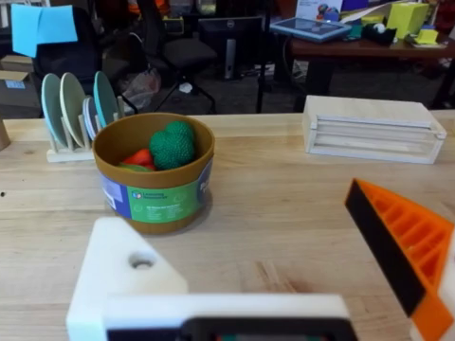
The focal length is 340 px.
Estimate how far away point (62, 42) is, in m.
1.774
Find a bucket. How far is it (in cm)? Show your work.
Pixel: (157, 198)
Edges: (100, 173), (209, 173)
Apparent size = 209 - 100 = 109 px
True size ≈ 11.8 cm
Distance = focal length × true size / apparent size = 340 × 11.8 / 109 = 36.8 cm
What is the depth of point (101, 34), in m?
3.067
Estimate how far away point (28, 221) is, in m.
0.434
